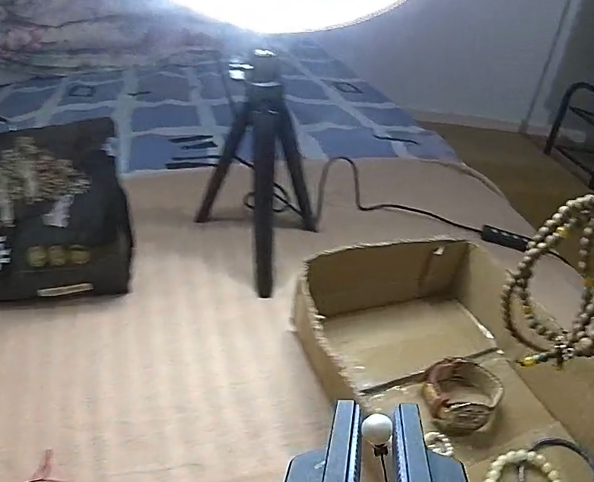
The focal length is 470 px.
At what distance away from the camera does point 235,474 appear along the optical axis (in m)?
0.258

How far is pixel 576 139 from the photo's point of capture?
2088 mm

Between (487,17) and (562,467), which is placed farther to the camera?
(487,17)

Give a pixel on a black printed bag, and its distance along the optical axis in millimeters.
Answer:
[7, 221], 330 millimeters

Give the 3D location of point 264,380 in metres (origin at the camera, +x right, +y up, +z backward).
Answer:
(-0.025, -0.098, -0.322)

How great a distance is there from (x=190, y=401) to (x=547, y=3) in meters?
2.108

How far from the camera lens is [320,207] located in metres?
0.531

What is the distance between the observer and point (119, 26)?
94.6 centimetres

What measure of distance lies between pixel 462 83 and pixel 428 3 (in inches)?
15.76

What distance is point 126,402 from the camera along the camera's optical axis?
0.292 metres

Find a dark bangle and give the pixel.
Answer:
(581, 480)

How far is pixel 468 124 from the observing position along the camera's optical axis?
1.952 meters

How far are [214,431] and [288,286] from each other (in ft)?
0.532

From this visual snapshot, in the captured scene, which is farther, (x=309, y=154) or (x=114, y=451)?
(x=309, y=154)

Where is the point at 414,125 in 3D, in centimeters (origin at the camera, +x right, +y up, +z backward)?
(21.8, 22.4, -85.9)

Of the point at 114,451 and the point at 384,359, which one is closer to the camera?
the point at 114,451

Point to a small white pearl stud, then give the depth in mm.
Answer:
(377, 430), 113 mm

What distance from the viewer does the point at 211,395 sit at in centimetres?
30.7

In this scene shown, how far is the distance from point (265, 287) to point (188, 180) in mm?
212

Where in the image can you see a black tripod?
(262, 214)

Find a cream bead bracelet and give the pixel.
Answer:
[524,481]

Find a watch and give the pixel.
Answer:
(463, 397)

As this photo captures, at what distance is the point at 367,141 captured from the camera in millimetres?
751
